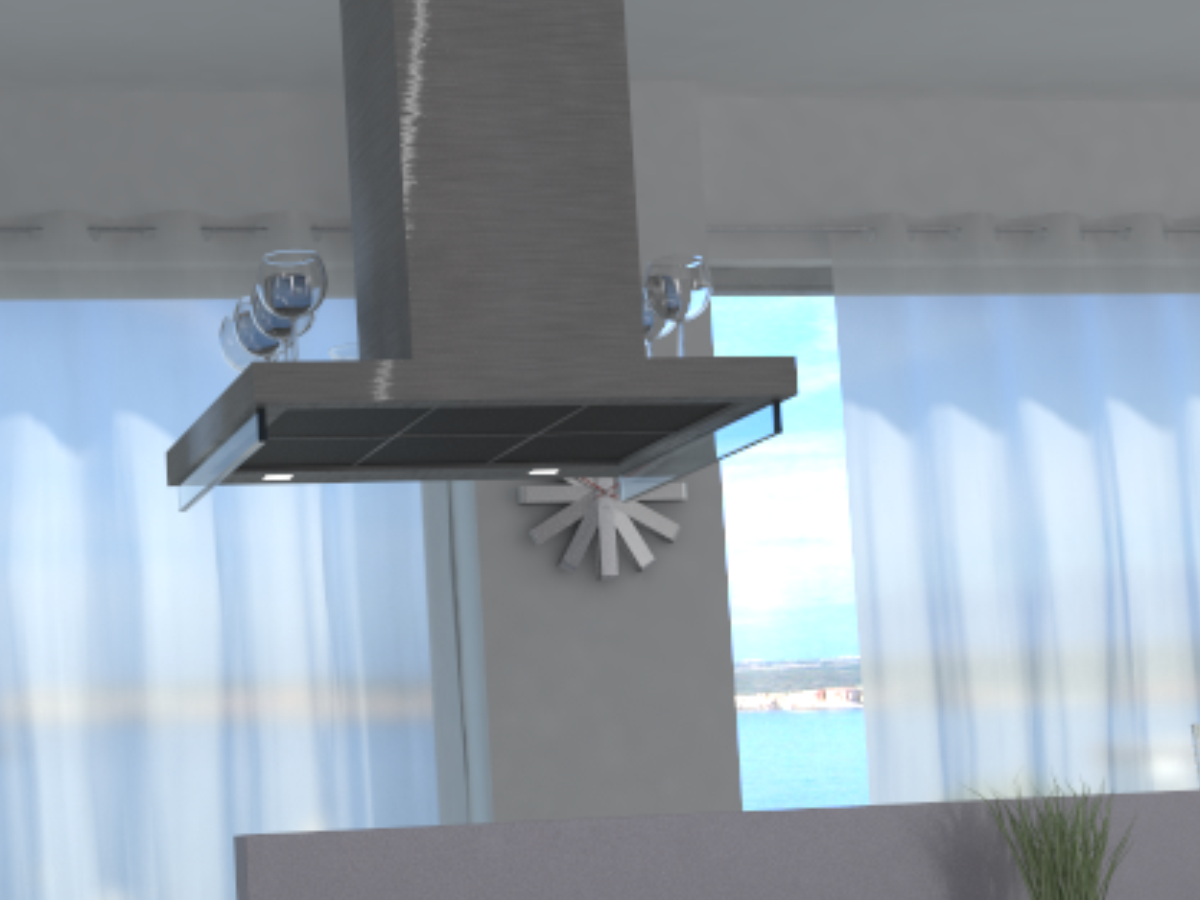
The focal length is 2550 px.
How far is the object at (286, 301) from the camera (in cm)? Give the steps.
Opposite edges: (292, 249), (292, 355)
True size: about 18.9 cm
Apparent size = 355 - 249 = 106 px
Depth = focal length * true size / apparent size = 2550 * 18.9 / 106 = 454.7 cm
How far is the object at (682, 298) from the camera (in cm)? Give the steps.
Opposite edges: (654, 267), (654, 355)
True size: about 16.3 cm
Apparent size = 355 - 267 = 88 px
Depth = focal length * true size / apparent size = 2550 * 16.3 / 88 = 472.3 cm
